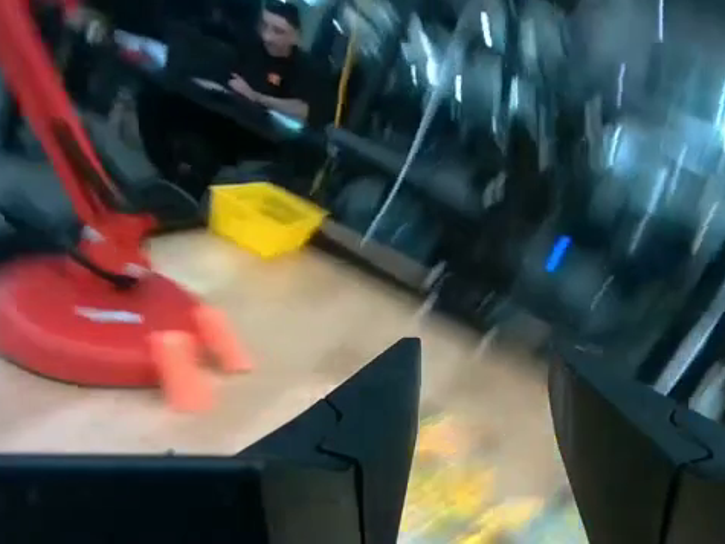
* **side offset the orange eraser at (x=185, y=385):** left by 19.2 centimetres
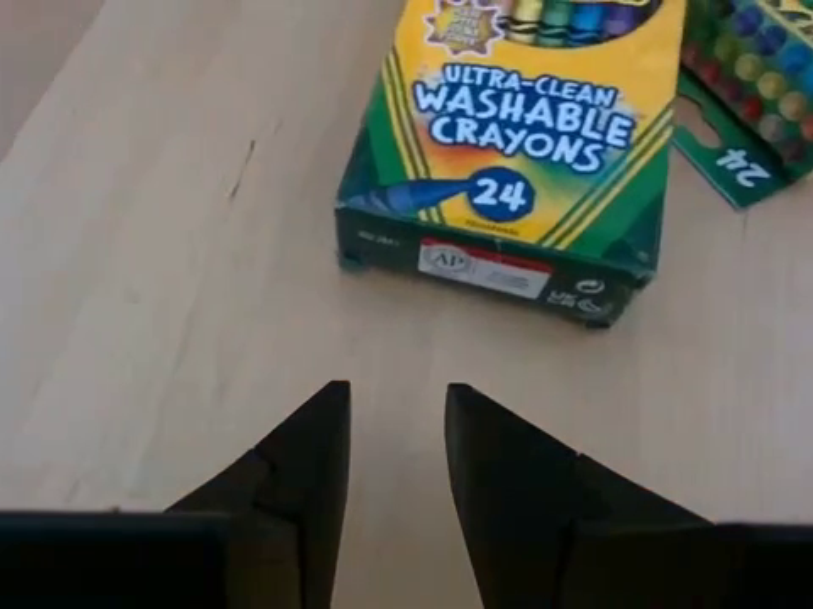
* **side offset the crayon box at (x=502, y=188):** right by 2.6 centimetres
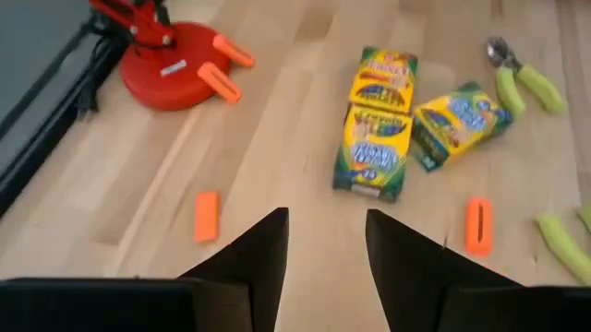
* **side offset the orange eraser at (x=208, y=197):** left by 11.0 centimetres
